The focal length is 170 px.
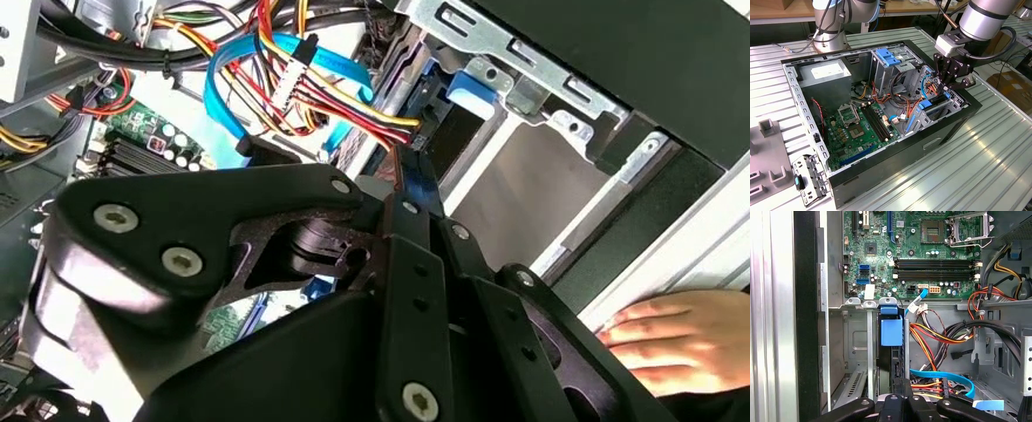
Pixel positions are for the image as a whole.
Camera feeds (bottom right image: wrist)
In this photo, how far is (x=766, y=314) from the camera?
0.325 meters

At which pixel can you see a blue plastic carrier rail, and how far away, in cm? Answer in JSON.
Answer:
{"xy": [891, 332], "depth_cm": 17.2}

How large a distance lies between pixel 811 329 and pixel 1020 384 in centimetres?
21.3

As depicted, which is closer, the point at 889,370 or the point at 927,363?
the point at 889,370

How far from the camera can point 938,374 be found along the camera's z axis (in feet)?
0.699

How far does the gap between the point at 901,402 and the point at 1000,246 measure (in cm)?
33.2

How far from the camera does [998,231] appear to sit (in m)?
0.273

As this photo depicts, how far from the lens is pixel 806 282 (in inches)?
6.00

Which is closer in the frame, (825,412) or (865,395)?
(825,412)

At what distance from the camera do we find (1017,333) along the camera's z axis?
224 millimetres

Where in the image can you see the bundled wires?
(935,336)

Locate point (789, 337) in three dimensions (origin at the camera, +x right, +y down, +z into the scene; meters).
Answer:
(-0.192, 0.035, 0.328)

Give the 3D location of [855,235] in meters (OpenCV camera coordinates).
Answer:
(-0.062, -0.147, 0.302)

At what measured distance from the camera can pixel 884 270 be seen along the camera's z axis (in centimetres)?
30.7

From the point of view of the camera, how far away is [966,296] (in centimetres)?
31.2

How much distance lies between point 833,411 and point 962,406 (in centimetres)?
7.3

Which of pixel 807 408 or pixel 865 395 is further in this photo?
pixel 865 395

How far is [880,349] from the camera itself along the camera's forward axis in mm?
175

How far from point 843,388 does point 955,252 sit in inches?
11.55
